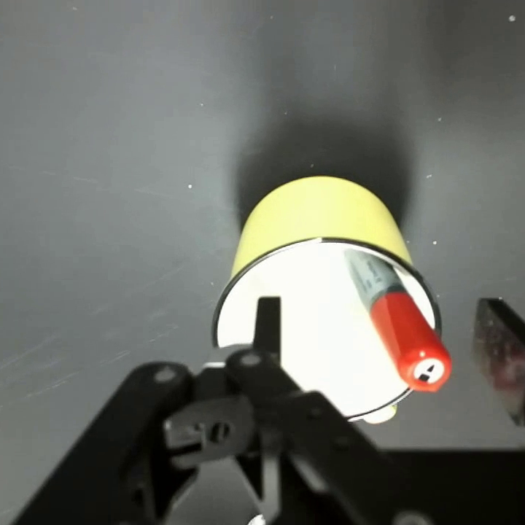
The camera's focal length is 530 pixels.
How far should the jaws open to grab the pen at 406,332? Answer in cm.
Probably around 1.7 cm.
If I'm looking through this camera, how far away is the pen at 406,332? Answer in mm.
The depth is 175 mm.
